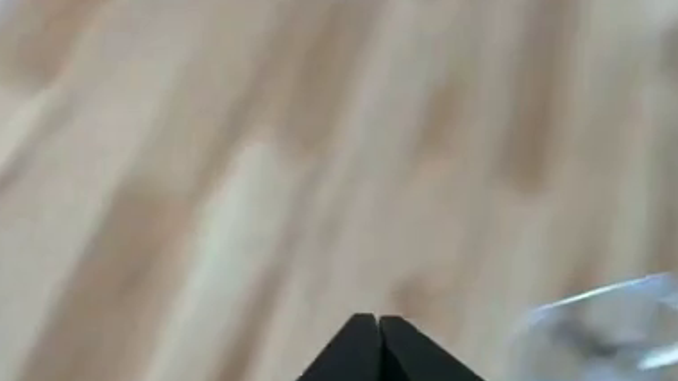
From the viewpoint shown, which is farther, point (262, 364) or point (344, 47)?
point (344, 47)

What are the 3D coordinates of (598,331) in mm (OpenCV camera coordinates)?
(154, 84, 338)

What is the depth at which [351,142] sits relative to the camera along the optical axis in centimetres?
31.9

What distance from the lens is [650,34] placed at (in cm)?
46.1

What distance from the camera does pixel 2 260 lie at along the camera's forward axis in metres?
0.23

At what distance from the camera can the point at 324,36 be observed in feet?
1.10

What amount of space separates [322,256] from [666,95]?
12.42 inches

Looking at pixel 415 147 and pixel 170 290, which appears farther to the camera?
pixel 415 147

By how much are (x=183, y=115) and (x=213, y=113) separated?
0.01 meters

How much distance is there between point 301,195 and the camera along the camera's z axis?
0.971 ft

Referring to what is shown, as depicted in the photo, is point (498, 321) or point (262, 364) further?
point (498, 321)

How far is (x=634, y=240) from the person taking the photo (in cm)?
37.8

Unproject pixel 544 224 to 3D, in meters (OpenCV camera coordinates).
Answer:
(0.125, 0.021, 0.352)

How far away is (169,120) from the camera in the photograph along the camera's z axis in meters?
0.28

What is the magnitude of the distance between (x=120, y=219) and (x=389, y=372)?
201 millimetres

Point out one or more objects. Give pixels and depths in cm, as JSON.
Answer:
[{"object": "holder", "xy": [625, 356], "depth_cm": 34.0}]

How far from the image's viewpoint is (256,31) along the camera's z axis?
32.0 cm

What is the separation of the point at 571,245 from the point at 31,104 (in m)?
0.30
